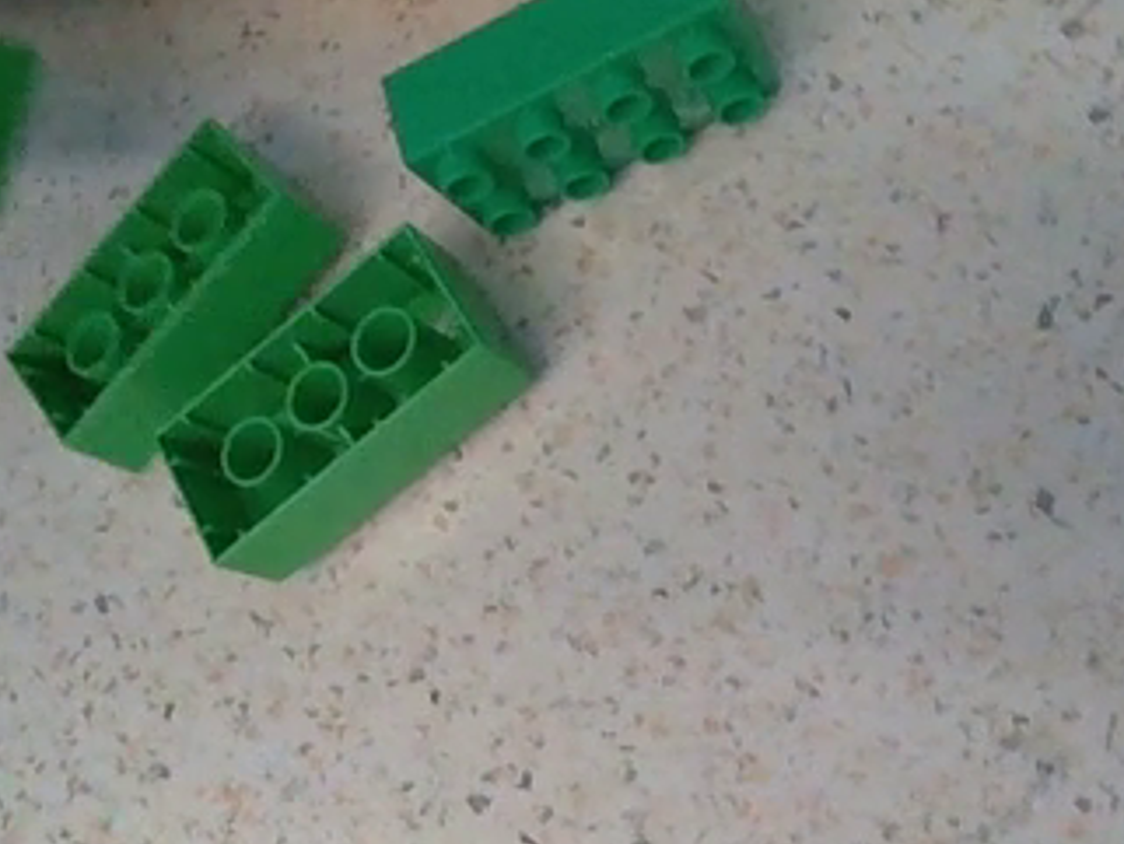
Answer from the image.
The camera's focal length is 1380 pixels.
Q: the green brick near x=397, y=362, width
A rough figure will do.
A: About 37 millimetres.
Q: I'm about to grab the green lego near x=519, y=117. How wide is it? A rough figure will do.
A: It measures about 35 millimetres.
